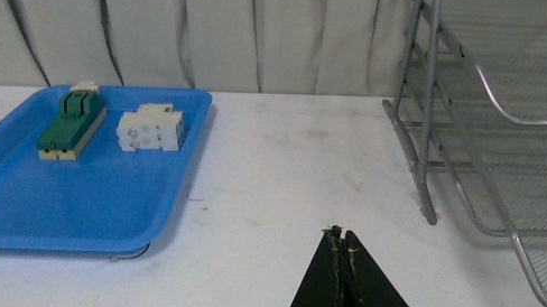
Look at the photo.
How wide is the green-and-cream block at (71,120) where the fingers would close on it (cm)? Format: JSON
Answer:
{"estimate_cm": 5.5}
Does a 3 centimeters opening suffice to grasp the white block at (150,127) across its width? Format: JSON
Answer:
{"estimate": false}
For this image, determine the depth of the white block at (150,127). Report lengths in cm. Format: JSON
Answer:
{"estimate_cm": 58.4}
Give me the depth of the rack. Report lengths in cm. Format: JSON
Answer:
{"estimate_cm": 42.9}
